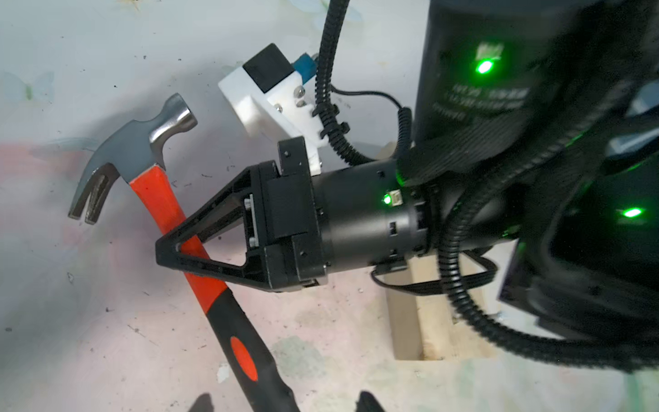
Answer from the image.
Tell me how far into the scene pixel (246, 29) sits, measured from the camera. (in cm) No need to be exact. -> 37 cm
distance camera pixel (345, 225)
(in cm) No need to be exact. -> 14 cm
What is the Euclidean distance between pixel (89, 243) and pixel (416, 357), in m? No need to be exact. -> 0.29 m
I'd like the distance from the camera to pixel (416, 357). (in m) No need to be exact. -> 0.27 m
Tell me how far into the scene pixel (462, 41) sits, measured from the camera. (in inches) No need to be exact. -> 4 in
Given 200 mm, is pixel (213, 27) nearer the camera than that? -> nope
